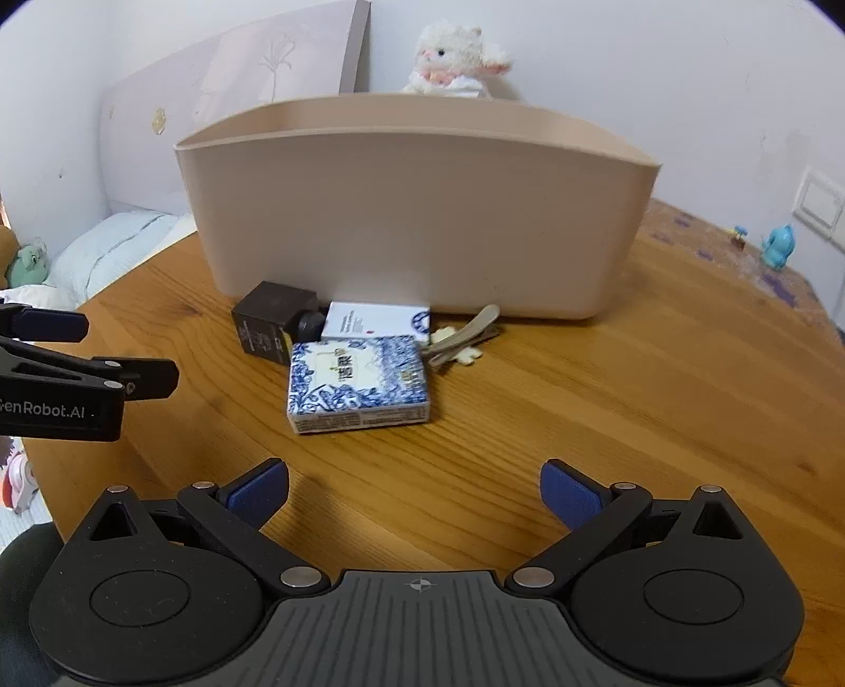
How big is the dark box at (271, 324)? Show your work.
Real size ≈ 4.3 cm
Endpoints: (261, 356), (284, 285)
Size in the image = √((284 − 261)² + (356 − 285)²) = 75 px
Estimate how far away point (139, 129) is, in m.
0.915
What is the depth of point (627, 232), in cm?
19.4
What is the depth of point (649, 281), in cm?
31.0
